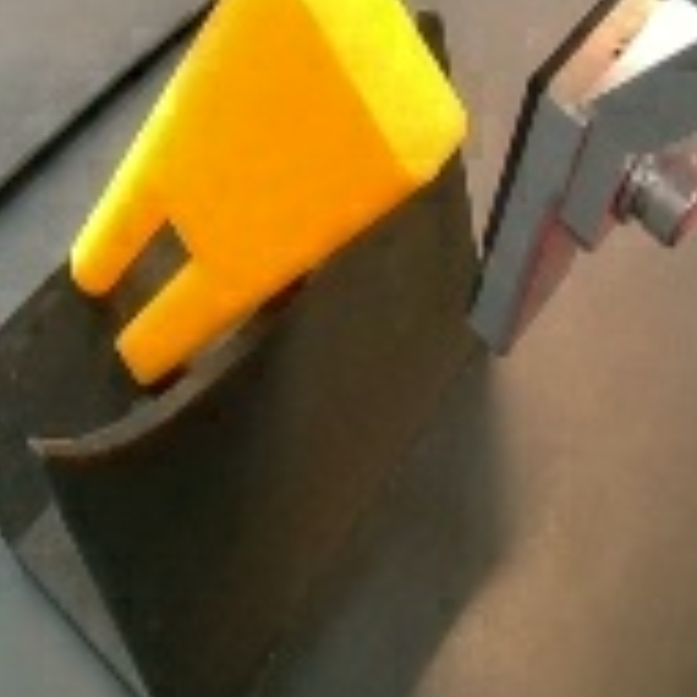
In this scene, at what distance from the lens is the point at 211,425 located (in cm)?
17.4

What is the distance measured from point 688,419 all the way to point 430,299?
0.06 metres

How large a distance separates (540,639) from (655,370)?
0.07 m

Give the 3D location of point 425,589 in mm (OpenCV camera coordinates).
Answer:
(17, 42, 206)

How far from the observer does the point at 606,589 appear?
19.6 cm

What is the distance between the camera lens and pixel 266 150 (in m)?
0.15

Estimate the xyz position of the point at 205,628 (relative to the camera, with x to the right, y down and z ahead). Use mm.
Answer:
(-31, 45, 186)

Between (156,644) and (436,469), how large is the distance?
8.2 cm

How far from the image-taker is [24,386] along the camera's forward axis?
244mm

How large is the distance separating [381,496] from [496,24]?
0.18 m

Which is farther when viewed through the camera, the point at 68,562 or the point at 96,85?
the point at 96,85

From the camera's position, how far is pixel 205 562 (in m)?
0.18

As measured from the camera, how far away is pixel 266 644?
20.4 centimetres

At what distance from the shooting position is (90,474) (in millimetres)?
153

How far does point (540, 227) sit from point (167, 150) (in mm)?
87

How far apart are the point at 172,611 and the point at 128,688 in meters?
0.04

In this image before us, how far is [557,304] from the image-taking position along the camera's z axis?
24.9 centimetres

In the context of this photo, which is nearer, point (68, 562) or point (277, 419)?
point (277, 419)

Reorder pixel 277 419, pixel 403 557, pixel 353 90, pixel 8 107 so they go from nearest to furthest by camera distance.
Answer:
pixel 353 90 → pixel 277 419 → pixel 403 557 → pixel 8 107

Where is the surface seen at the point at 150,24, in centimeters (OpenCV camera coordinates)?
(-9.7, -12.0, 40.8)

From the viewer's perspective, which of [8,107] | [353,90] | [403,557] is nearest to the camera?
[353,90]

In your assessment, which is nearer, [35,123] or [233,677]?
[233,677]

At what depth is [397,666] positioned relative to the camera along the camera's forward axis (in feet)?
0.65
